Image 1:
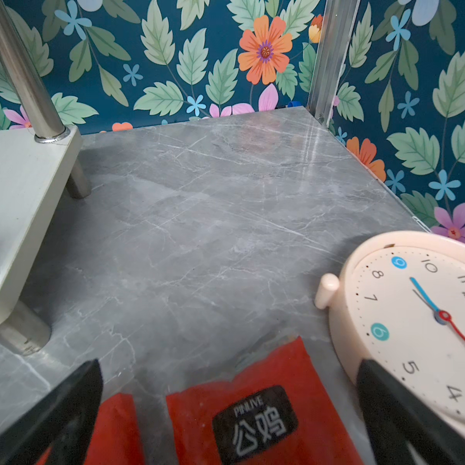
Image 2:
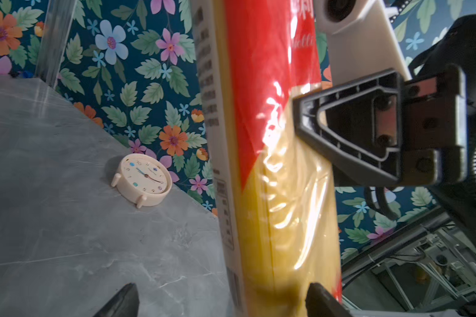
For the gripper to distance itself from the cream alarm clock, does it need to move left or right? Right
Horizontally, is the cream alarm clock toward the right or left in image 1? Right
